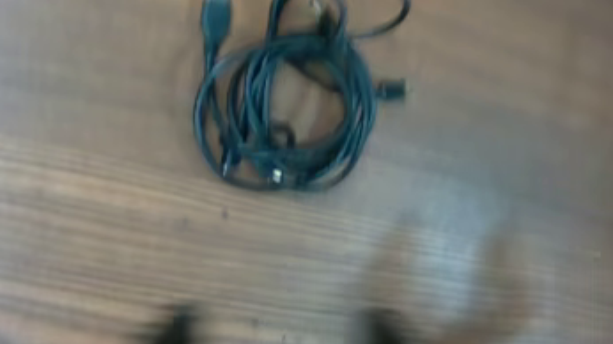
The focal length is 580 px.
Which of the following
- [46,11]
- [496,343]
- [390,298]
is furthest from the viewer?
[496,343]

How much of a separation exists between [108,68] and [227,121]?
0.292 feet

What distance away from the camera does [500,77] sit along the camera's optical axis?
0.530 meters

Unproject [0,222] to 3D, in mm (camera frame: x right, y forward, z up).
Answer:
(-192, 357, -32)

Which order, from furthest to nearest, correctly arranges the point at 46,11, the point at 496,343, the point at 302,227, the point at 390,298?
the point at 496,343 > the point at 390,298 > the point at 302,227 > the point at 46,11

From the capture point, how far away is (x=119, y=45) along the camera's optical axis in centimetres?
38.6

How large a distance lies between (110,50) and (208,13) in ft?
0.241

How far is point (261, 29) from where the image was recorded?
16.91 inches

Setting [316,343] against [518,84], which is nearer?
[316,343]

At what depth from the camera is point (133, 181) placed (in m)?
0.391

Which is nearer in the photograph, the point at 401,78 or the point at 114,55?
the point at 114,55

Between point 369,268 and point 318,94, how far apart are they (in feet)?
0.476

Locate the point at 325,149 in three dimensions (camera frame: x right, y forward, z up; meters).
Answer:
(0.013, 0.421, 0.017)

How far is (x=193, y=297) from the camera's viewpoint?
0.409 metres

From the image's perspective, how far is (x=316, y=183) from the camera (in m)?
0.447

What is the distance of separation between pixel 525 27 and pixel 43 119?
1.412 feet

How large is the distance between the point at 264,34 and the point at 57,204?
191 mm

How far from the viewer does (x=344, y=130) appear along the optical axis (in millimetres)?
429

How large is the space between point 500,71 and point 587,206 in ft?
0.545

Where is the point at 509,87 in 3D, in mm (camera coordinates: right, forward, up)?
(188, 534, 79)

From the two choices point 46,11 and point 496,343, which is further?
point 496,343

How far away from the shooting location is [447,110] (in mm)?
504

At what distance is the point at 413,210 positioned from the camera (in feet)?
1.603
